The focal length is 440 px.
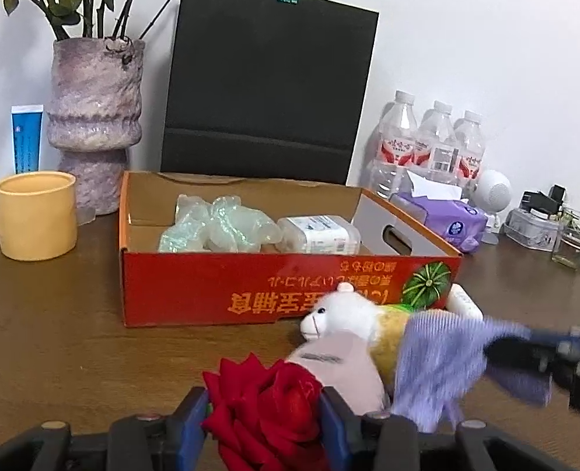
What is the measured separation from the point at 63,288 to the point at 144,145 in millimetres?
326

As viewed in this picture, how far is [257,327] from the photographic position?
37.3 centimetres

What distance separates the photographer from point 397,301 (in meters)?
0.424

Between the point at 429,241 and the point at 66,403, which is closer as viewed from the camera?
the point at 66,403

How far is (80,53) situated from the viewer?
0.461m

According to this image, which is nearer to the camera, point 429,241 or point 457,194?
point 429,241

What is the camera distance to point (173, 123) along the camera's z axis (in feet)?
1.742

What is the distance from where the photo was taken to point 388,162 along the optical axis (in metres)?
0.697

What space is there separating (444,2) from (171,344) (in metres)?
0.710

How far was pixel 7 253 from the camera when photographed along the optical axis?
40.9 centimetres

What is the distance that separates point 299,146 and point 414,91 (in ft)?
0.927

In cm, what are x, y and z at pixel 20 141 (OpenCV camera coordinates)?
(-36.3, -14.1, 50.6)

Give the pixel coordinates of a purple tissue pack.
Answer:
(444,217)

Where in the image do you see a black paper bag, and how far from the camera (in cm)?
(266,86), 54.3 cm

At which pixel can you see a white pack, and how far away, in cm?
[319,235], 49.6 cm

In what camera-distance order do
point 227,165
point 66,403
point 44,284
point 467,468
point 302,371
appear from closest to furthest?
1. point 467,468
2. point 302,371
3. point 66,403
4. point 44,284
5. point 227,165

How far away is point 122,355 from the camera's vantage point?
30.4 cm

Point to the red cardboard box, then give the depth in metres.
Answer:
[287, 293], 0.372 metres

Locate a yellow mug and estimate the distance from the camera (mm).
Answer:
[33,214], 397 mm

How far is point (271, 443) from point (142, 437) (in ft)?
0.166

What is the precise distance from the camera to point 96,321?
338 millimetres

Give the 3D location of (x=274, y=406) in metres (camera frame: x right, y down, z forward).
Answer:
(-0.005, 0.054, 0.130)
